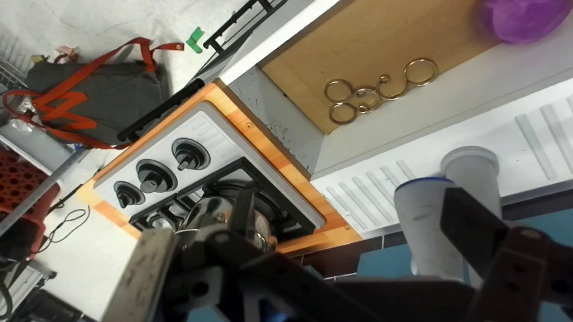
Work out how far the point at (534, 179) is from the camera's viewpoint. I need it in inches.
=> The point at (534, 179) sits about 12.8 inches away.
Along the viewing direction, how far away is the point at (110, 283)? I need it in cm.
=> Roughly 261.2 centimetres.
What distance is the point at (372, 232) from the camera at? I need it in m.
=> It's 0.434 metres away.
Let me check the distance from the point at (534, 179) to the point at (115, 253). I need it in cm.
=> Roughly 242.0 centimetres in a straight line.
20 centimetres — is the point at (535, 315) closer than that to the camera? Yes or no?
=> Yes.
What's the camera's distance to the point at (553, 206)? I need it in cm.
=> I'd estimate 31.8 centimetres.
